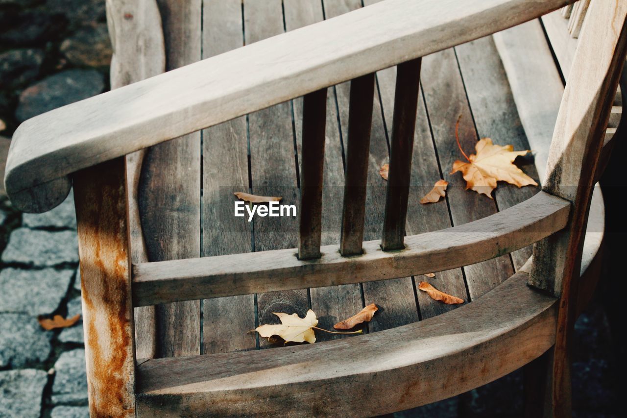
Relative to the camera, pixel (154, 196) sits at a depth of 119.8 centimetres.
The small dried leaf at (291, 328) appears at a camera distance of 105.9 centimetres.
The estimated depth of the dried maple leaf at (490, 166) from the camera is 121.3 centimetres.
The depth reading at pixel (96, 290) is 88.8 centimetres.
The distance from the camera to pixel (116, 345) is 91.4 centimetres.
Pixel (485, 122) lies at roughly 131.2 centimetres from the camera.
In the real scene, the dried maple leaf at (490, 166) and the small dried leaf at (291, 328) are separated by 33.4 centimetres, point to point.
